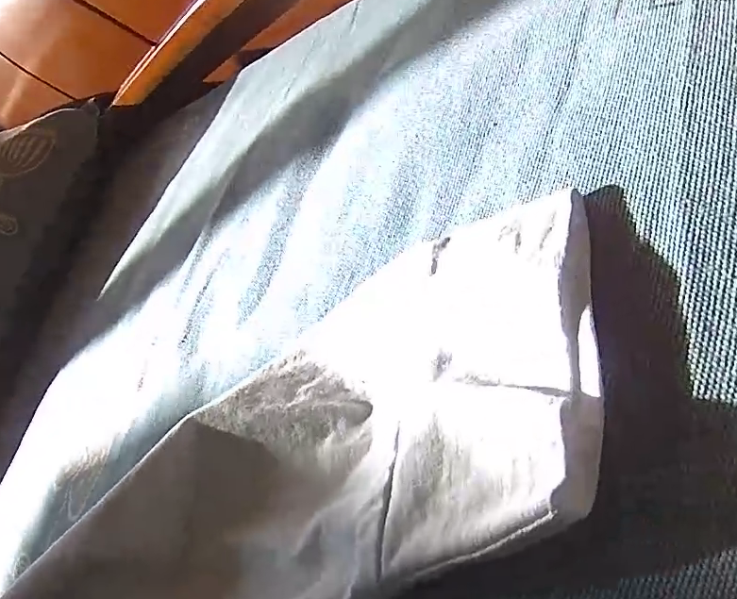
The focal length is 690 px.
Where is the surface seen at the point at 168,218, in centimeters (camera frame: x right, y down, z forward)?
(-14.7, -6.3, 51.4)

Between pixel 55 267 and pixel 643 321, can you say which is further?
pixel 55 267

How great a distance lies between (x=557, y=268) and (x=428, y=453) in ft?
0.158

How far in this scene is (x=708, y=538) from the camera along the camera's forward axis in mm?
109

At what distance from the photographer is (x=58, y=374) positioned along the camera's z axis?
0.571 meters

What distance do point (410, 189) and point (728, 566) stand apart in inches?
7.19

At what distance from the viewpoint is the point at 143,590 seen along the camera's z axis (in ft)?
0.709

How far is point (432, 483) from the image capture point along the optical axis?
139mm

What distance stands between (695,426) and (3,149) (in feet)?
3.034

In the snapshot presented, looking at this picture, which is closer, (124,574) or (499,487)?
(499,487)

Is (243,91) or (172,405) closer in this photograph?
(172,405)

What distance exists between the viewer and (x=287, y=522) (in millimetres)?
176

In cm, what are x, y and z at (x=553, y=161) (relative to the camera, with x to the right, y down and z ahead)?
(5.5, -4.1, 20.1)

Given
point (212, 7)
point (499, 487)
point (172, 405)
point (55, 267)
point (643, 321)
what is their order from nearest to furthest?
point (499, 487)
point (643, 321)
point (172, 405)
point (212, 7)
point (55, 267)

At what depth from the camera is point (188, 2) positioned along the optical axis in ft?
1.815

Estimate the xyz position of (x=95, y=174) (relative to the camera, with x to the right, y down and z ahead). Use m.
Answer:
(-0.343, -0.173, 0.861)

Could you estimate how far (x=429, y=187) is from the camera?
25.1 centimetres

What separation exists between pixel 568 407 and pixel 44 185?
2.702 feet

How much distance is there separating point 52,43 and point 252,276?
568mm

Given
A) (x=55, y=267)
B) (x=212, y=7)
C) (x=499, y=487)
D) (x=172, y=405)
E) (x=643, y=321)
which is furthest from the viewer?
(x=55, y=267)

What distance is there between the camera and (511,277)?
0.156 metres

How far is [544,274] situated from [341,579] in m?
0.080

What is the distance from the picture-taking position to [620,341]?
14.5 centimetres
